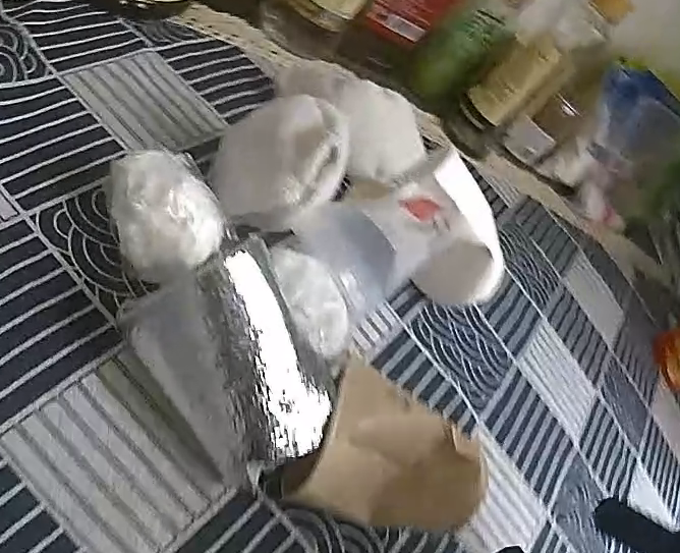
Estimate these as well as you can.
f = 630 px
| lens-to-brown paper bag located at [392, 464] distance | 25.1 centimetres |
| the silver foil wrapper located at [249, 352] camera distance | 21.4 centimetres |
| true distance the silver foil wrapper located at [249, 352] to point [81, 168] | 14.1 centimetres |
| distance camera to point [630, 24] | 53.9 centimetres |
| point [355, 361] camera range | 26.8 centimetres |
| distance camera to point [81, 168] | 28.4 centimetres |
